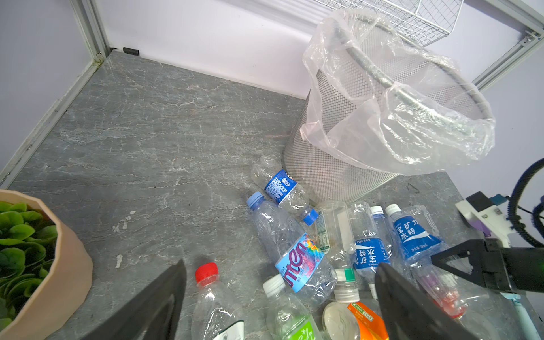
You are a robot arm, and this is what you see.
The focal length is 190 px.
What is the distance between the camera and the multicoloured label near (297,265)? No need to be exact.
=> 30 cm
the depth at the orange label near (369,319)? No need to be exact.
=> 30 cm
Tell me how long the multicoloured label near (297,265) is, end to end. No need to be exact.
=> 8 cm
